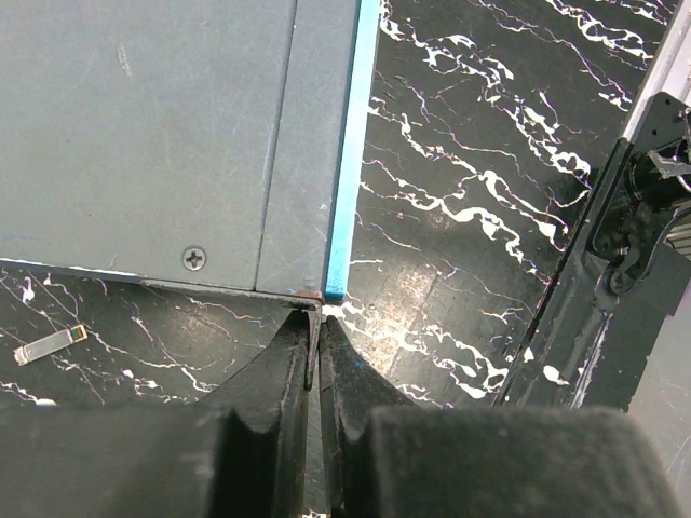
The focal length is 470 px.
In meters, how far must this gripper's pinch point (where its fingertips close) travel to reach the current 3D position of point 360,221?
0.301

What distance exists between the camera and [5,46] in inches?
4.19

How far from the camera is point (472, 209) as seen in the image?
0.466 meters

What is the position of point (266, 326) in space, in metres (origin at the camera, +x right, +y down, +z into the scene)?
(-0.071, 0.060, 0.415)

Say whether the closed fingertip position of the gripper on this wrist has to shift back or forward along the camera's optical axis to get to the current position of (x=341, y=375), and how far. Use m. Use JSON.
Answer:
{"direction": "back", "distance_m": 0.057}

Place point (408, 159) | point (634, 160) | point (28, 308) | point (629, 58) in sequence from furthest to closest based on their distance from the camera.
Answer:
point (629, 58)
point (634, 160)
point (408, 159)
point (28, 308)

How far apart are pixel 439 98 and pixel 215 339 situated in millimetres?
321

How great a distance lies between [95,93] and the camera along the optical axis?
0.348 ft

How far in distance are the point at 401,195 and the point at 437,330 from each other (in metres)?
0.133

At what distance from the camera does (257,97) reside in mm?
108

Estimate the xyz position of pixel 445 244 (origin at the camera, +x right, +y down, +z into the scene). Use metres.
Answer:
(0.095, -0.014, 0.457)

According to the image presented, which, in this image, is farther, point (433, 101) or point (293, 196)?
point (433, 101)

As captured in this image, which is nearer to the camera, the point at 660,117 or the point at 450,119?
the point at 450,119

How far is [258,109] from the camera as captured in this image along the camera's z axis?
0.108 metres

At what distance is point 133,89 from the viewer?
0.107 metres

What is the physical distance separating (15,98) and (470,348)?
1.352ft

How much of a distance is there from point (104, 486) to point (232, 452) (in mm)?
13

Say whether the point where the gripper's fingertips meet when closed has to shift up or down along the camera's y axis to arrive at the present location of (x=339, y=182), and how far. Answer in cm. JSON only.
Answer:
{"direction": "up", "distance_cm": 3.7}

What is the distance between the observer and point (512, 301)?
46.1 cm

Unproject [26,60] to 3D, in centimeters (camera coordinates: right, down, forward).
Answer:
(-7.6, -4.7, 10.6)

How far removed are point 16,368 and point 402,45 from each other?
1.528ft

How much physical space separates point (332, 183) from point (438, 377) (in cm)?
36.5

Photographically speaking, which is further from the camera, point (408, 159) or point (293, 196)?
point (408, 159)

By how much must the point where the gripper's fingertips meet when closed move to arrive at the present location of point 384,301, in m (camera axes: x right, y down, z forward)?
(0.047, 0.021, 0.289)

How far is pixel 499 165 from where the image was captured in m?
0.478

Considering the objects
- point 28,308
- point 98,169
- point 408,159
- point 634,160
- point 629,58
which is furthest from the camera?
point 629,58

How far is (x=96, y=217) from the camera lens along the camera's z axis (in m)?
0.102
